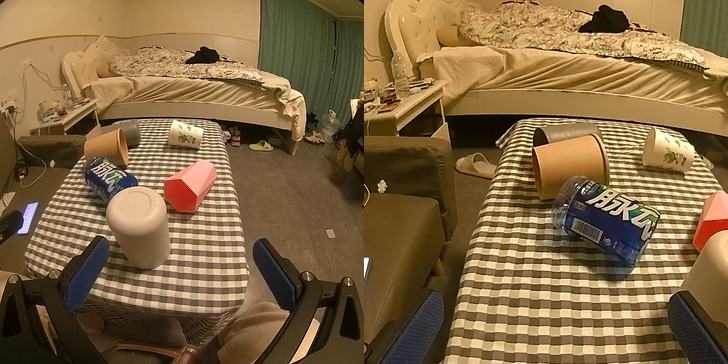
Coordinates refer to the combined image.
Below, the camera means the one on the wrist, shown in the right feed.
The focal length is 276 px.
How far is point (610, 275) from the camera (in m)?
0.285
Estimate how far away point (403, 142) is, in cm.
67.1
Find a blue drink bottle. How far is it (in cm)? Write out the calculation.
Location: (605, 219)
Opposite edges: (555, 196), (646, 243)
Size in the image = sqrt((646 - 555)**2 + (243 - 196)**2) = 102 px
Actual size ~ 10.7 cm
Depth = focal length * actual size / size in the image = 276 * 10.7 / 102 = 29.0 cm
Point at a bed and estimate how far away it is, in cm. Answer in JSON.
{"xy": [588, 74], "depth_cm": 118.2}
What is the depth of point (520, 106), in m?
1.277
